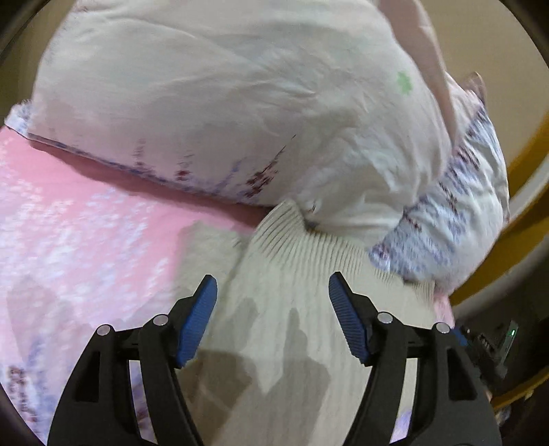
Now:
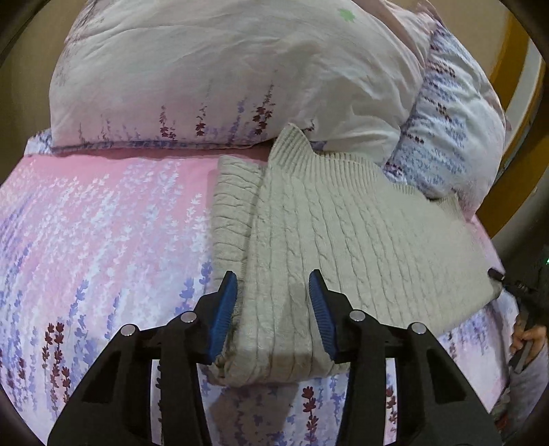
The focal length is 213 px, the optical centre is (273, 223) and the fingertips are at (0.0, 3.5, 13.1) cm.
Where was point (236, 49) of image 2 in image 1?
[251, 91]
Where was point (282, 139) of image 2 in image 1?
[274, 217]
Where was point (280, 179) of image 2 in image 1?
[257, 268]
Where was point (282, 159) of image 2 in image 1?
[266, 242]
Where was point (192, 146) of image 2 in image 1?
[171, 184]
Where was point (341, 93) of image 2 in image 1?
[360, 181]
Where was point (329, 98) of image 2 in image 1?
[344, 184]
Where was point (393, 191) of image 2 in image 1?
[373, 272]
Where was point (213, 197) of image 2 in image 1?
[178, 269]
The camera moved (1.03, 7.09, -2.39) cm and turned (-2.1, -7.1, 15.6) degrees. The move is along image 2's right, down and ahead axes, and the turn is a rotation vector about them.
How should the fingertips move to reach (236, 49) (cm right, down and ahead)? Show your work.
In image 1: (251, 91)
Lens distortion: too large to triangulate
Depth ≈ 13.6 cm
Right of the camera ≈ -3.3 cm
Down from the camera ≈ -15.2 cm
Offset = (right, down, depth) - fingertips = (-3.3, -15.2, 13.6) - (0.0, 3.5, 13.1) = (-3.3, -18.7, 0.5) cm
Between the fingers? no
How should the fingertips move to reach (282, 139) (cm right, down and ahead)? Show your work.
In image 1: (274, 217)
Lens distortion: too large to triangulate
Depth ≈ 20.6 cm
Right of the camera ≈ 0.9 cm
Down from the camera ≈ -8.7 cm
Offset = (right, down, depth) - fingertips = (0.9, -8.7, 20.6) - (0.0, 3.5, 13.1) = (0.9, -12.2, 7.5) cm
Between the fingers? no
